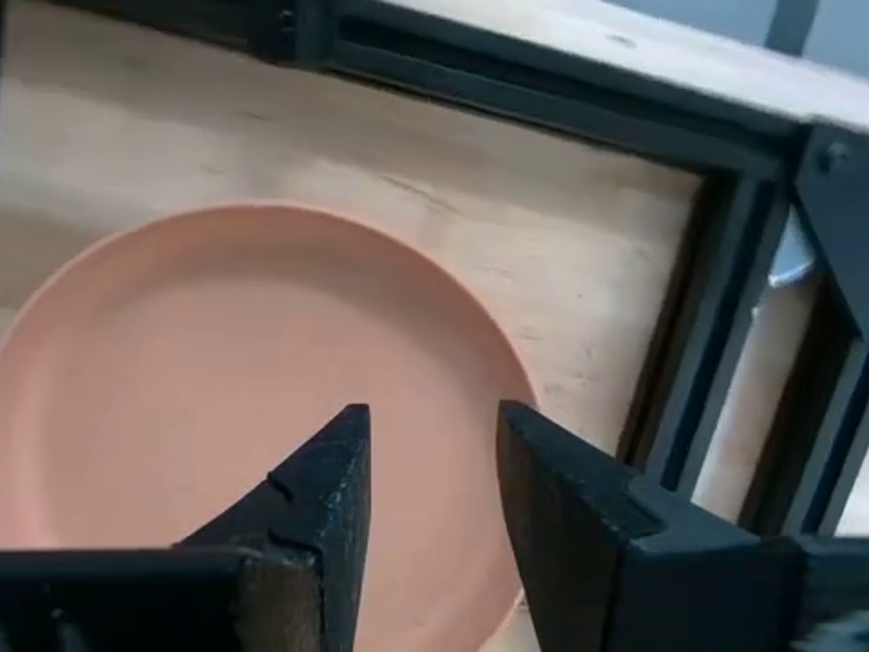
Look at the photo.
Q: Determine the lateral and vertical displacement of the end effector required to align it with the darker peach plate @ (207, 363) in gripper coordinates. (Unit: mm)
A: 71 mm to the left; 26 mm down
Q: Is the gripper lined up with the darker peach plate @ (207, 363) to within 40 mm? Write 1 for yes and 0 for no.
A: 0
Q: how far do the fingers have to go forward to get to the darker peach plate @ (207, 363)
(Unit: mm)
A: 89 mm
